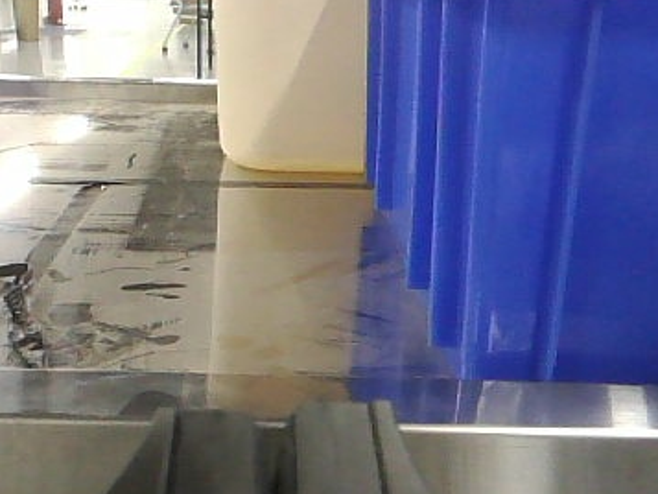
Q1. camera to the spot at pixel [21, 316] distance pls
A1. 42.5 centimeters

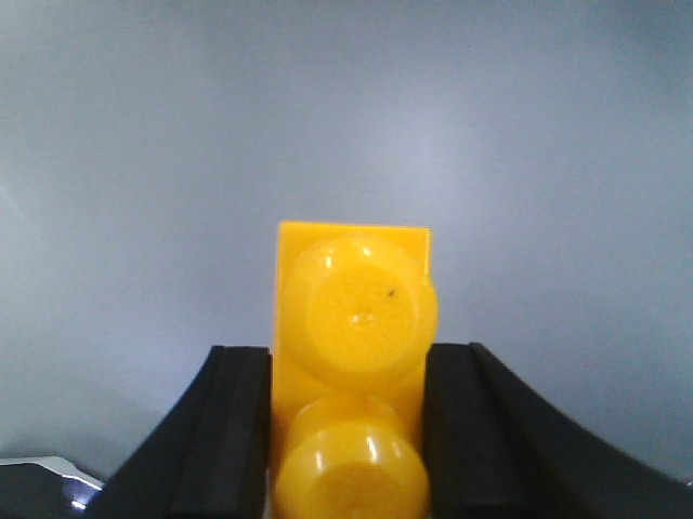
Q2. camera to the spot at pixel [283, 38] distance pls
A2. 125.2 centimeters

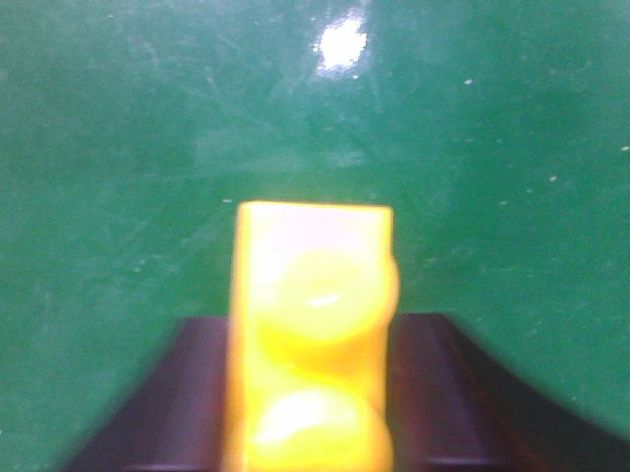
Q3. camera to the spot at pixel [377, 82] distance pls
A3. 15.6 centimeters

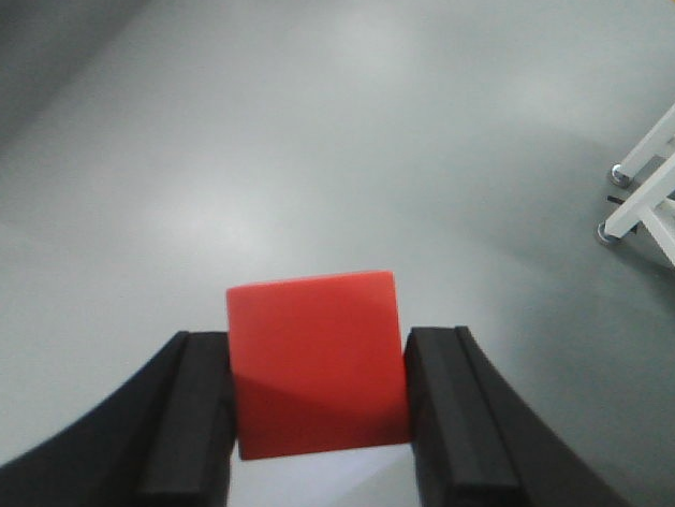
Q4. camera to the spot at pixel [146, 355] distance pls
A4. 111.7 centimeters

